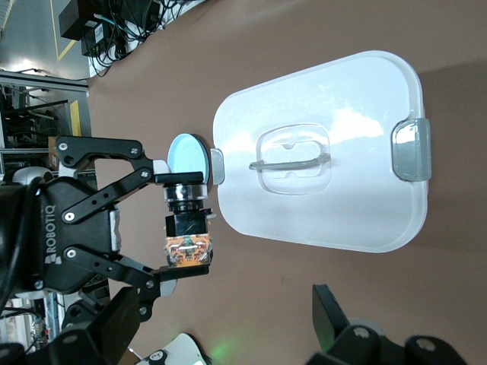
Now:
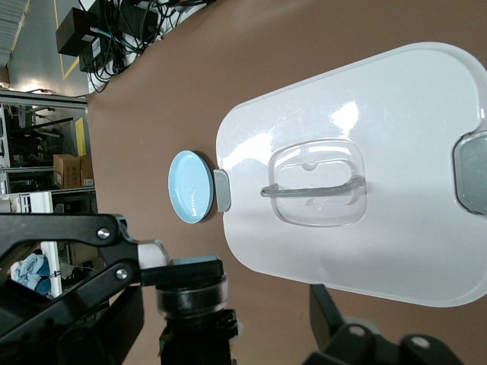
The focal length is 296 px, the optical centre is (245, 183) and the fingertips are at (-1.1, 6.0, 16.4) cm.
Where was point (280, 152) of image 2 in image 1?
[266, 134]
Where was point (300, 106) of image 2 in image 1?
[283, 97]
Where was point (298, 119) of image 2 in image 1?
[281, 107]
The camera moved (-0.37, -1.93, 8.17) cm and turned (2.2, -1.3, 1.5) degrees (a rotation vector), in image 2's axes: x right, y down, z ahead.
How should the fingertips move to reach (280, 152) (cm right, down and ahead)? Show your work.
Same point in image 1: (266, 134)
Lens distortion: small
Corrected for the turn = (266, 134) rotated by (-2.2, 1.3, -1.5) degrees = (271, 145)
Parallax in x = 271 − 280 = -9 px, too small to triangulate
Estimated depth ≈ 36.6 cm
Right of the camera = (x − centre x) × depth ÷ focal length = (280 − 245) × 36.6 ÷ 296 = 4.3 cm
Down from the camera = (y − centre y) × depth ÷ focal length = (152 − 183) × 36.6 ÷ 296 = -3.8 cm
From the fingertips = (right, down, depth) − fingertips = (4.3, -3.8, 36.6) − (-1.1, 6.0, 16.4) = (5.4, -9.8, 20.2) cm
Is that point where the fingertips would close? no
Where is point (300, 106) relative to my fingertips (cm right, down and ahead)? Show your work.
Same point in image 1: (283, 97)
Lens distortion: small
Corrected for the turn = (283, 97) rotated by (-2.2, 1.3, -1.5) degrees = (287, 108)
Parallax in x = 287 − 300 = -13 px
Pixels from centre = 287 − 245 = 42 px
Depth = (focal length × move right − pixels from centre × move ahead) ÷ parallax = (296 × (-0.37) − 42 × 8.17) ÷ (-13) = (-109.52 − 343.14) ÷ (-13) = -452.66 ÷ (-13) = 34.8 cm
Right of the camera = (x − centre x) × depth ÷ focal length = (300 − 245) × 34.8 ÷ 296 = 6.5 cm
Down from the camera = (y − centre y) × depth ÷ focal length = (106 − 183) × 34.8 ÷ 296 = -9.1 cm
From the fingertips = (right, down, depth) − fingertips = (6.5, -9.1, 34.8) − (-1.1, 6.0, 16.4) = (7.6, -15.1, 18.4) cm
Is that point where the fingertips would close? no
